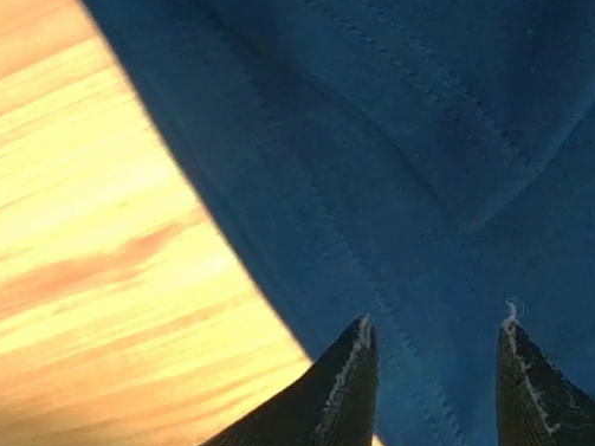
- measured depth of the spot at pixel [511, 387]: 0.107 m
- measured depth of the spot at pixel [332, 68]: 0.178 m
- measured depth of the spot at pixel [492, 431]: 0.226 m
